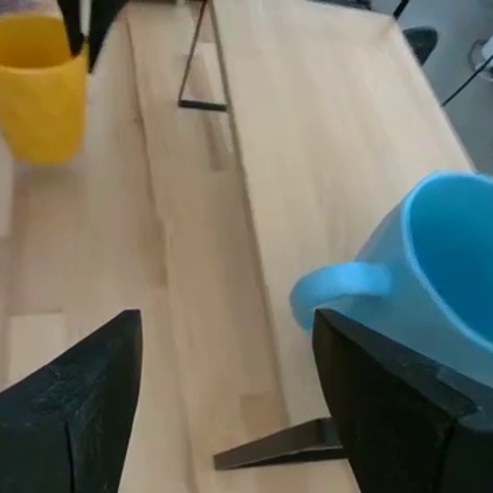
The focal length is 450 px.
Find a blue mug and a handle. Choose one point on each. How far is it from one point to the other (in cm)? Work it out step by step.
Blue mug: pixel (473, 281), depth: about 21.8 cm
Handle: pixel (356, 278), depth: about 16.6 cm
Gap across the image: about 7.7 cm
Depth gap = 21.8 - 16.6 = 5.2 cm
Total distance = sqrt(gap across the image^2 + depth gap^2) = sqrt(7.7^2 + 5.2^2) = 9.3 cm
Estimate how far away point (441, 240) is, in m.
0.215
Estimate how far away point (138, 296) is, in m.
0.394
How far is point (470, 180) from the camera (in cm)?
19.1
